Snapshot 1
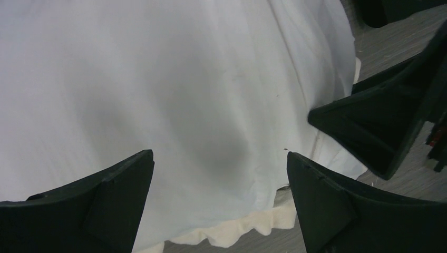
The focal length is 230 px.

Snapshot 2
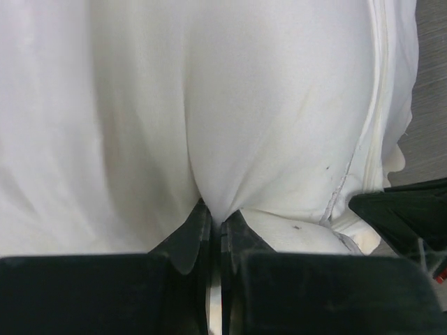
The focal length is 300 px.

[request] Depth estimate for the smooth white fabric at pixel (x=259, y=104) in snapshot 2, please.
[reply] 13.5 cm
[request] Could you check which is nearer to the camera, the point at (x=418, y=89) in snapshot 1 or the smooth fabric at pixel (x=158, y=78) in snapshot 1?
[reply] the point at (x=418, y=89) in snapshot 1
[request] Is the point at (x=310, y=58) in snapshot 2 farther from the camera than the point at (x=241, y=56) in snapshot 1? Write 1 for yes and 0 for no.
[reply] 0
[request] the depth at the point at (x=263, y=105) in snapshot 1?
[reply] 18.8 cm
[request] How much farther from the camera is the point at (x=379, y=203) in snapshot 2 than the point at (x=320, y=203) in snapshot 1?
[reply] 15.1 cm
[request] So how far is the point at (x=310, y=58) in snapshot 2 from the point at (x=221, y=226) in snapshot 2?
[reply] 8.5 cm
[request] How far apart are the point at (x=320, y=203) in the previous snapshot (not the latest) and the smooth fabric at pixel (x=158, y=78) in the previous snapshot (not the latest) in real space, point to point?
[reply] 14.1 cm
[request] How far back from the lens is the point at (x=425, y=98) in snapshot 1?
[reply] 12.6 cm
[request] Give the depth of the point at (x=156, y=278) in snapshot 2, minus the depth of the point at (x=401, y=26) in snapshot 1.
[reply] -34.6 cm
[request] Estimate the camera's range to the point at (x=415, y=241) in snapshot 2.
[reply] 23.1 cm
